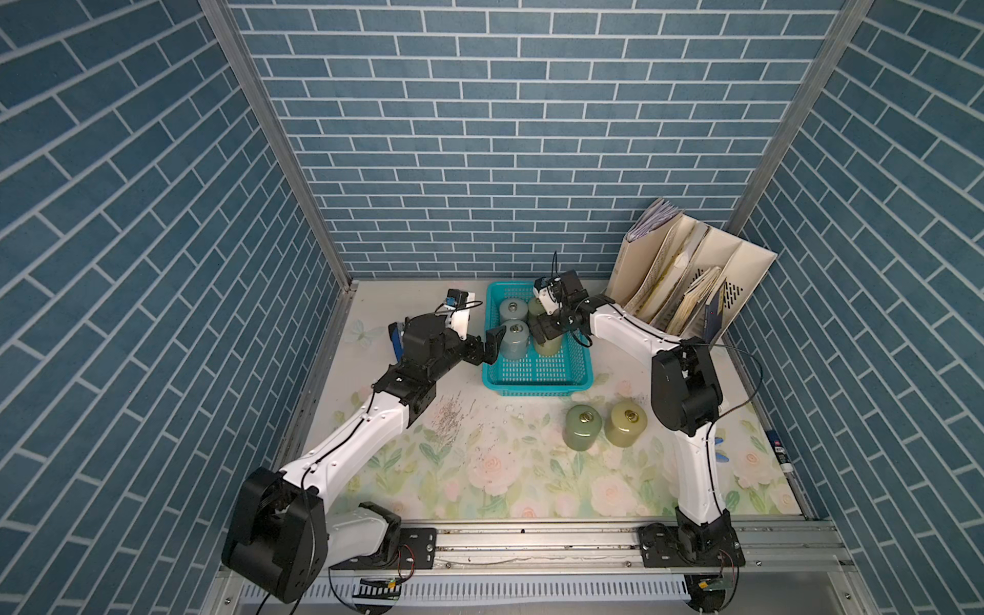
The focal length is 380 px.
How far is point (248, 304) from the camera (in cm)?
81.0
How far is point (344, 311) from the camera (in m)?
1.182
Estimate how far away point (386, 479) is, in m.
0.841
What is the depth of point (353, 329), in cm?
111.4
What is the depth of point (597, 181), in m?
1.009
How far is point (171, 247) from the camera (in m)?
0.626
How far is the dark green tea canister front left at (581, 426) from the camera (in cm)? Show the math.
Real span ~ 8.3 cm
Edge pixels: (564, 418), (598, 435)
Span in the image = sqrt((598 - 564)**2 + (435 - 418)**2) = 38 px
Distance from the camera = focal length * real span / span in the image = 380 * 8.3 / 38 = 83.0 cm
